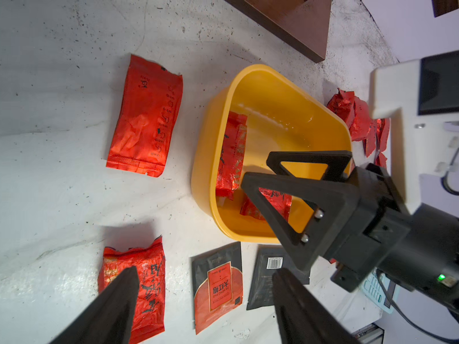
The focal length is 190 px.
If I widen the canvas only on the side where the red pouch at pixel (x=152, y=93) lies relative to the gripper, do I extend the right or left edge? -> left
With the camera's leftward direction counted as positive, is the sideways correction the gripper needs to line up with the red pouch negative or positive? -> positive
